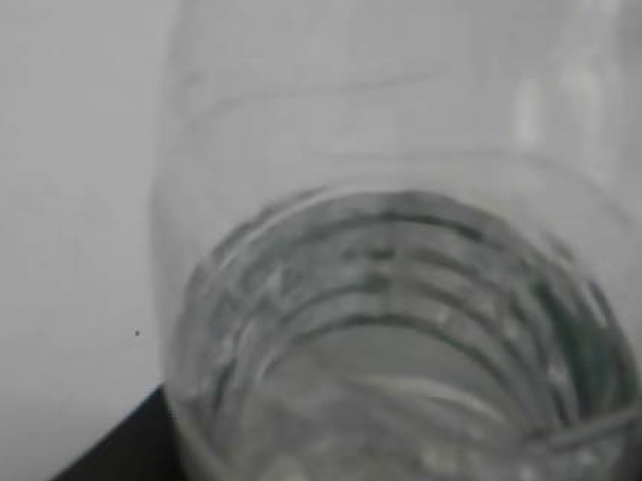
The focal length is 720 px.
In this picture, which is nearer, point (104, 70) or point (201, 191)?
point (201, 191)

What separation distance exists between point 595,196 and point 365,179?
85mm

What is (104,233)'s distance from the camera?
0.239m

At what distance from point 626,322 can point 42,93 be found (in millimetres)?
239

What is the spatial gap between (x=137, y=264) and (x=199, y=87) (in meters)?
0.105

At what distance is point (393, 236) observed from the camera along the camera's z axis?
0.232 m

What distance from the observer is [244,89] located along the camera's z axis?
30.3cm

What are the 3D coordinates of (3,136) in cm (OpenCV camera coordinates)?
(-11.8, -3.9, 28.0)

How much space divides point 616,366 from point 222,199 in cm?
13.6

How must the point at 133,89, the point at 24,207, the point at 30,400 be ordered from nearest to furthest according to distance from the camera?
the point at 30,400 < the point at 24,207 < the point at 133,89

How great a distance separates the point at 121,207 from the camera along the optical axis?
0.818ft

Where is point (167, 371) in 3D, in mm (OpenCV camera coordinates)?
(-40, 34, 197)

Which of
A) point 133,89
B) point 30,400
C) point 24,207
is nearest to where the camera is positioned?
point 30,400

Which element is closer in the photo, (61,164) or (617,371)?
(617,371)

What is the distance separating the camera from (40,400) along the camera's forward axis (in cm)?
19.0

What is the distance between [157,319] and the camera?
211mm

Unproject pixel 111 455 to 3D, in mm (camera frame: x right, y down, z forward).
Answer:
(-24, 25, 89)

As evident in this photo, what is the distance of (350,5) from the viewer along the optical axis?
1.166 feet

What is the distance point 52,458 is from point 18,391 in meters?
0.023

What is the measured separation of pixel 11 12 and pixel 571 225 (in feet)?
0.934

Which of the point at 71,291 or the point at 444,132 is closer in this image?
the point at 71,291

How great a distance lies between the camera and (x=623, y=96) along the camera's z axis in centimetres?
31.2

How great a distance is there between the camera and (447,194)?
25.4cm
